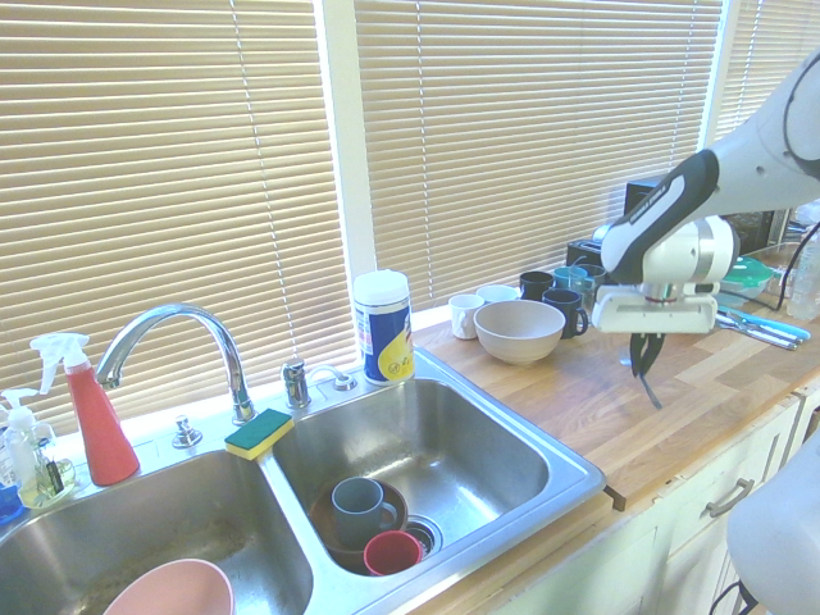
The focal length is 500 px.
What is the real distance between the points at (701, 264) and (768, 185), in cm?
20.0
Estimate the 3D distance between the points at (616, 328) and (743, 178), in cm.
38.9
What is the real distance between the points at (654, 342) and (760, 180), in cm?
42.9
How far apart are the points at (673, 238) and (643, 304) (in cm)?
18.7
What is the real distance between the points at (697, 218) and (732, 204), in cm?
4.3
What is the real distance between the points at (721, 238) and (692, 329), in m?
0.23
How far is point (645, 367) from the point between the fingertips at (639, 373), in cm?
2.4
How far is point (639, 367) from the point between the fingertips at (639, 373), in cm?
2.5
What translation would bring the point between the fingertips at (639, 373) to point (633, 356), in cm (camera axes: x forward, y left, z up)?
-1.1, 1.7, 3.2
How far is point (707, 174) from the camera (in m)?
0.53
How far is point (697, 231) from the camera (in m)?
0.68
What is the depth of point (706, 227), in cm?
68.1
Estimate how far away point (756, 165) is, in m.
0.49
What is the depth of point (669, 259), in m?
0.68
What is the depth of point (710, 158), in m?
0.53
